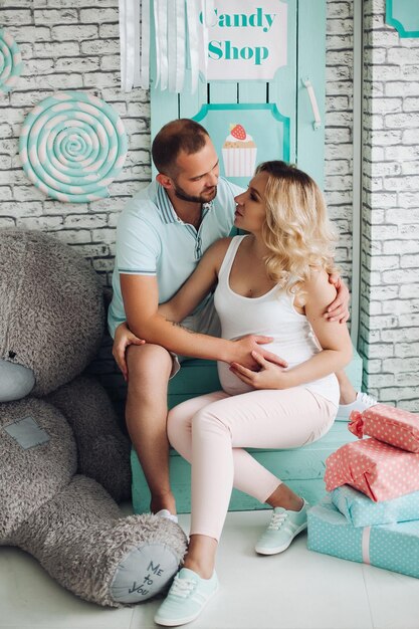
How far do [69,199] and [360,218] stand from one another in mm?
1079

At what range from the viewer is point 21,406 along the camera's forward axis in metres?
2.73

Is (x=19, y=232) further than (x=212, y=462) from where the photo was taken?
Yes

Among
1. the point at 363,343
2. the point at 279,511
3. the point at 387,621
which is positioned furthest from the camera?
the point at 363,343

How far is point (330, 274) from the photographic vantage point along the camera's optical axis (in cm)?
251

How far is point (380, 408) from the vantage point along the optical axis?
245 cm

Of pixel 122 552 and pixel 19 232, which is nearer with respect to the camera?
pixel 122 552

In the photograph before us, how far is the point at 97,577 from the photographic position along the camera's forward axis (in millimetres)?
2109

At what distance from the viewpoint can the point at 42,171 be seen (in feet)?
9.87

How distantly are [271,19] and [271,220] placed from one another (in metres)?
0.90

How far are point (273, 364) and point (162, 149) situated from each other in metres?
0.73

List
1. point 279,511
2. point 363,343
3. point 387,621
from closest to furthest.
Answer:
point 387,621, point 279,511, point 363,343

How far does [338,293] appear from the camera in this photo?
2490 millimetres

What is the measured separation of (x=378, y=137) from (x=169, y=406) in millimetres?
1184

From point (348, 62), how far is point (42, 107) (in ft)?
3.62

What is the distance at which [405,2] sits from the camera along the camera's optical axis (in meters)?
2.83

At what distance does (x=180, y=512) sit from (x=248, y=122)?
137 cm

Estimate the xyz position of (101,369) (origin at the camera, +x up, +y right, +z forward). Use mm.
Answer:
(-209, -410, 3201)

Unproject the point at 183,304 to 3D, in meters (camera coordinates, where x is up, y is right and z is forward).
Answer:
(0.03, -0.08, 2.71)

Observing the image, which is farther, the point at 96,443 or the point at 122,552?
the point at 96,443

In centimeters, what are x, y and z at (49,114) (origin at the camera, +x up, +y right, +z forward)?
(71, -56, 297)

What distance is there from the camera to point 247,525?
2596mm

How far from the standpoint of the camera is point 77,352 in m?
2.83
